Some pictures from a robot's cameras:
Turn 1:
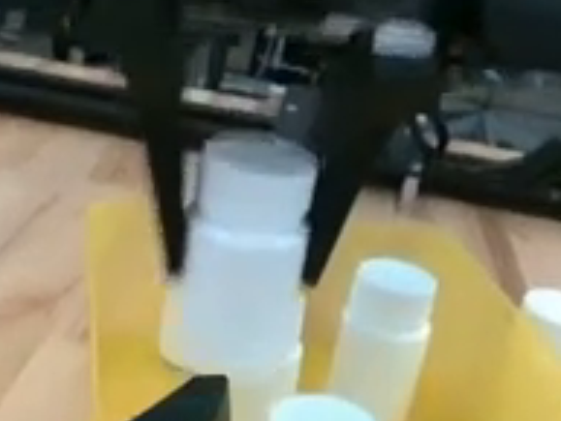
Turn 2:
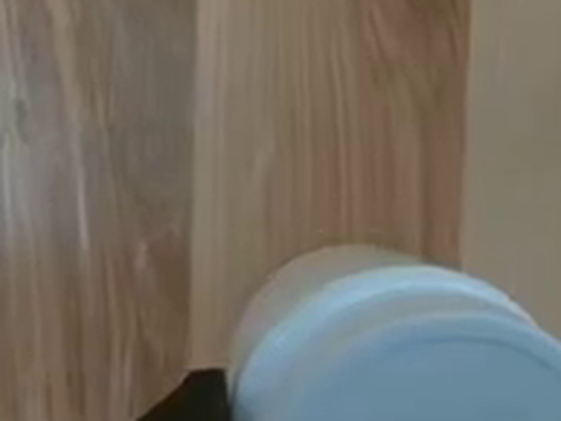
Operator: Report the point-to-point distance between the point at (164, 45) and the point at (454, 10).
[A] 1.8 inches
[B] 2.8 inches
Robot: A
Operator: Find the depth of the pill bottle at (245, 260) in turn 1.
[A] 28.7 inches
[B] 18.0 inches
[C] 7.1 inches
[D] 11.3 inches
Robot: D
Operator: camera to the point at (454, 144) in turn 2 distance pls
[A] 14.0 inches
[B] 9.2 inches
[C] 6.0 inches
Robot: C
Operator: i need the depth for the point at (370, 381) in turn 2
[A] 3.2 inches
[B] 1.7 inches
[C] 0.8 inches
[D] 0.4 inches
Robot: A
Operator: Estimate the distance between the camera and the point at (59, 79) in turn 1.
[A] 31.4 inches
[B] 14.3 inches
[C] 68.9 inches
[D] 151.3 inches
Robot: A
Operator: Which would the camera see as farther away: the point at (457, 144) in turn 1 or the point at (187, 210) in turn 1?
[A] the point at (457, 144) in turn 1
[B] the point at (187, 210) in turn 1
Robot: A
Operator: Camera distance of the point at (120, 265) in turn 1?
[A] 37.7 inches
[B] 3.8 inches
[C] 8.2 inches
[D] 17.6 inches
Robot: D
